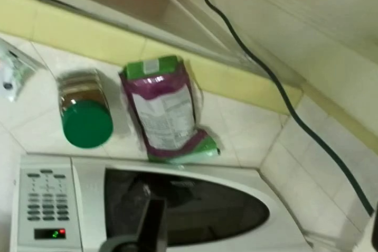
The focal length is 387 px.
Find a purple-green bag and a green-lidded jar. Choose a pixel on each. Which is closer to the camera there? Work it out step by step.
Purple-green bag: pixel (163, 112), depth ≈ 61.3 cm
Green-lidded jar: pixel (86, 123), depth ≈ 51.8 cm
Depths: 51.8 < 61.3
Closer to the camera: green-lidded jar
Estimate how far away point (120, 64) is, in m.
0.609
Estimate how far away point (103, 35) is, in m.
0.578
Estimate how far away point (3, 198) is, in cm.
68.4
